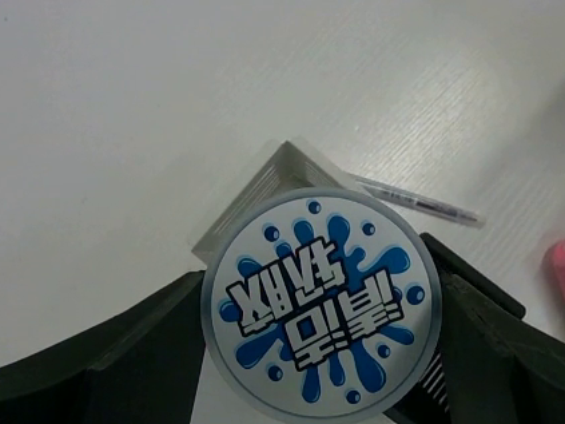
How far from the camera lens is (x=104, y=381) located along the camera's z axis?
0.282ft

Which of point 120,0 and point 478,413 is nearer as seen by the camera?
point 478,413

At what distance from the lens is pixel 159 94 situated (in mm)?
382

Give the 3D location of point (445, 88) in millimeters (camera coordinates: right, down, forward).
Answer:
(119, -90, 372)

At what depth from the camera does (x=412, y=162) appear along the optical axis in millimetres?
368

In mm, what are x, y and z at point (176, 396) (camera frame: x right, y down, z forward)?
(-23, 42, 120)

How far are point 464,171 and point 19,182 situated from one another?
31.1cm

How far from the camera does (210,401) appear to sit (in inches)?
14.23

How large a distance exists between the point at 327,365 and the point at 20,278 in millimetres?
306

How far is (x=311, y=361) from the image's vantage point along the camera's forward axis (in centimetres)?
13.5

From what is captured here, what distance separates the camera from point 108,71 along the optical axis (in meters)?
0.385

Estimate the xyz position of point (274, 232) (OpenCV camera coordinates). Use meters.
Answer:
(-0.002, 0.005, 0.139)

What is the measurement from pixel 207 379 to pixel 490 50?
0.311 meters

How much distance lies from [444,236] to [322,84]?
139 mm

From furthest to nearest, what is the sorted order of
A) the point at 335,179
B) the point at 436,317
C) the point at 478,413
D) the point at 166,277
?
the point at 166,277 → the point at 335,179 → the point at 436,317 → the point at 478,413

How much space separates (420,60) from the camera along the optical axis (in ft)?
1.229

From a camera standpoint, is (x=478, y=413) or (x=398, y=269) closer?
(x=478, y=413)

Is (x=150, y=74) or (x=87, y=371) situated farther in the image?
(x=150, y=74)

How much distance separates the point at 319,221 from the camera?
13.8cm

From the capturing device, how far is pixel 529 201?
0.361 m

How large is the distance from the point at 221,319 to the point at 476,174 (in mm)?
280

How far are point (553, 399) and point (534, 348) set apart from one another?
24 mm

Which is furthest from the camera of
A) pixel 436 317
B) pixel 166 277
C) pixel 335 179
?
pixel 166 277
